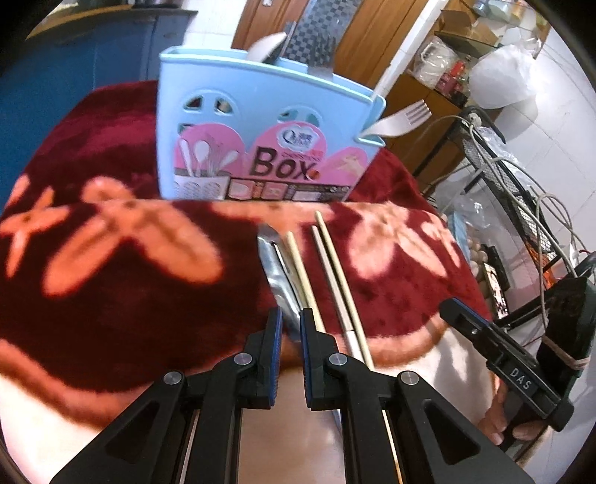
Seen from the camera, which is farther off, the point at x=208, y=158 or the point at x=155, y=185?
The point at x=155, y=185
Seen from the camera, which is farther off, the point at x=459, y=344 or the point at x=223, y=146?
The point at x=459, y=344
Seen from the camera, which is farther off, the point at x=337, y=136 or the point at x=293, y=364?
The point at x=337, y=136
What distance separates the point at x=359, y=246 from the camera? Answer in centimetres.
19.8 cm
